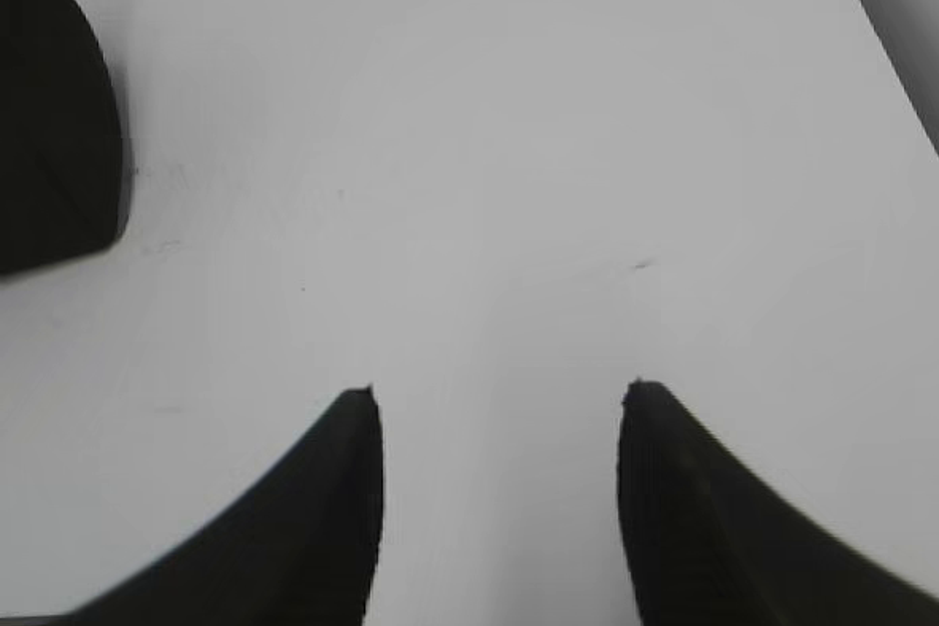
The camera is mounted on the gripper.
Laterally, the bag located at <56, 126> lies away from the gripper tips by 8.0 in to the left.
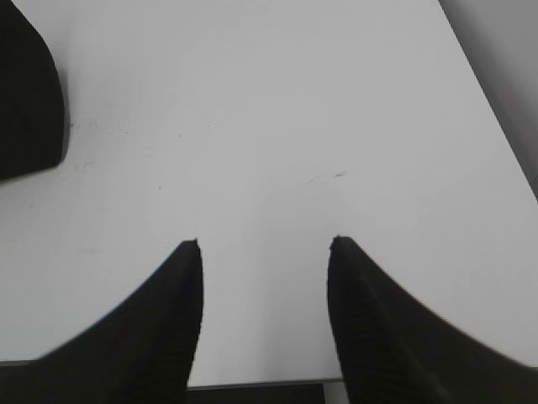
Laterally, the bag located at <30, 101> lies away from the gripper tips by 8.0 in to the left.
